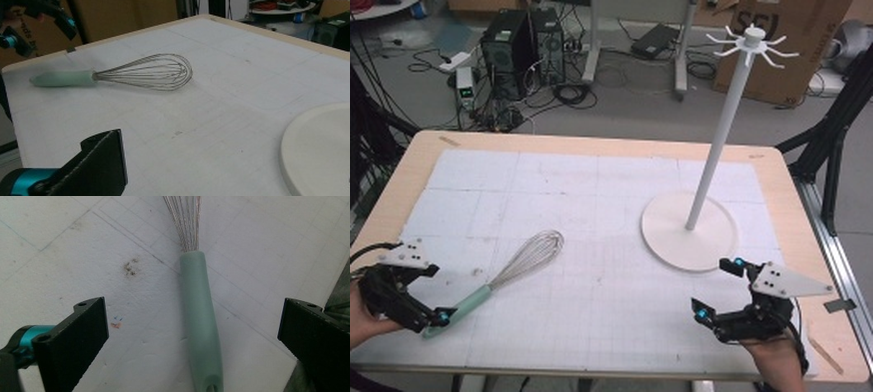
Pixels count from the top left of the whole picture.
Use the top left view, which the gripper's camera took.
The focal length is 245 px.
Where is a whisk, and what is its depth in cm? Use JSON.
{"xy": [143, 73], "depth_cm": 44.2}
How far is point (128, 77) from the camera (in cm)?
43.0
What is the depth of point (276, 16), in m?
2.70
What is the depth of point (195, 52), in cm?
50.7
